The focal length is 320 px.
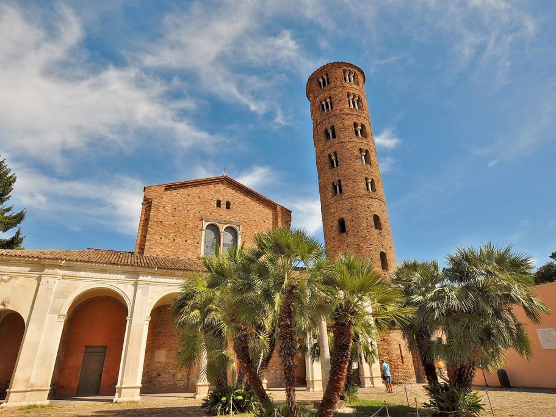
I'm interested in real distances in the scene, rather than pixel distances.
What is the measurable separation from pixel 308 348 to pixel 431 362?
5.39 meters

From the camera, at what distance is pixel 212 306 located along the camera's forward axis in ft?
32.1

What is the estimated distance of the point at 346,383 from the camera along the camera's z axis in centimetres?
1336

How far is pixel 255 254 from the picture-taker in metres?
9.40

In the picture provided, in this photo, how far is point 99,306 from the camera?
1752 centimetres

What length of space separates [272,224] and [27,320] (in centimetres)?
1577

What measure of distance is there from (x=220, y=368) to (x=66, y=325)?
39.2ft

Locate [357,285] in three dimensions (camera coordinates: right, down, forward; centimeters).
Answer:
(186, 181, 755)

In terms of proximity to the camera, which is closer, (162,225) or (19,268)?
(19,268)

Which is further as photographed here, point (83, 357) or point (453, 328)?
point (83, 357)

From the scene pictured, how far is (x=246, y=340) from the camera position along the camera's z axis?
8405mm

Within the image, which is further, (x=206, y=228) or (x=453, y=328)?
(x=206, y=228)

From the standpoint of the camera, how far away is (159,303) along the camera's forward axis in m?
16.5

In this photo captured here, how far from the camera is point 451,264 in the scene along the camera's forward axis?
34.0 feet

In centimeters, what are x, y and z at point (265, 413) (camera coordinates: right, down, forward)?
(-29, 484, 750)

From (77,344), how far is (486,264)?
62.8 feet

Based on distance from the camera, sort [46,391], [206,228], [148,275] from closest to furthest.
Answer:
[46,391] < [148,275] < [206,228]

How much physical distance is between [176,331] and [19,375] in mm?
6902

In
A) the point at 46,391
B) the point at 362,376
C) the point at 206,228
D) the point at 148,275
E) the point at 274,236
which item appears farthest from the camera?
the point at 206,228

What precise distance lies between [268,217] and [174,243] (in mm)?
7504

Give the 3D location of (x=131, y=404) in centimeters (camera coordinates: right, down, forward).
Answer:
(-569, 761, 1214)

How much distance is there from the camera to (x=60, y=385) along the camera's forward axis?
15.7 meters

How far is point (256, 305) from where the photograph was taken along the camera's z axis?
7.82m
